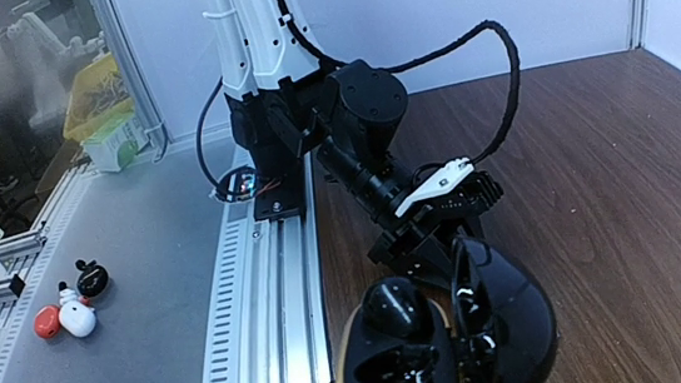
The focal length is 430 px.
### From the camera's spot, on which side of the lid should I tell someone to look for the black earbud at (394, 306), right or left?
left

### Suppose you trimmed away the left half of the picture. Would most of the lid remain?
yes

